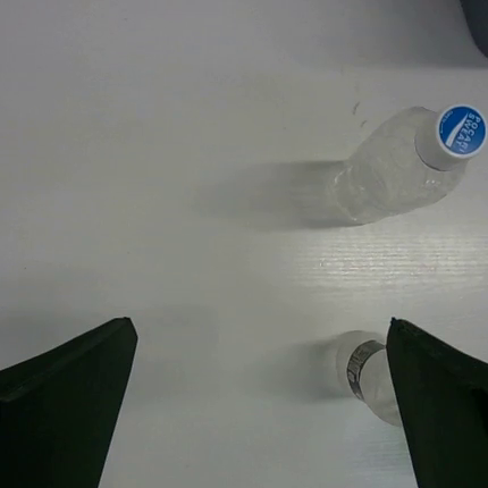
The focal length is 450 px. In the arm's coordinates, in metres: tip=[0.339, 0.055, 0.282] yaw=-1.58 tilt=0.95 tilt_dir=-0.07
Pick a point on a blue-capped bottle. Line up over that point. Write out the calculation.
Blue-capped bottle: at (410, 163)
Going straight down, the gripper lands at: (244, 315)
Offset right in the picture ≈ 0.092 m
Offset up in the picture ≈ 0.089 m
Picture right, in the arm's axes = (cos(yaw), sin(yaw)) = (cos(-1.58), sin(-1.58)) = (-0.009, -1.000)
Picture up, in the arm's axes = (-sin(yaw), cos(yaw)) = (1.000, -0.009)
Move = offset right × picture right + offset up × picture up = 0.092 × (-0.009, -1.000) + 0.089 × (1.000, -0.009) = (0.088, -0.093) m
New position = tip + move = (0.339, 0.055) + (0.088, -0.093) = (0.427, -0.038) m
Length of the move = √(0.088² + (-0.093)²) = 0.128 m
Lined up to begin with (within 0.02 m)? 0.128 ≥ 0.02, so no
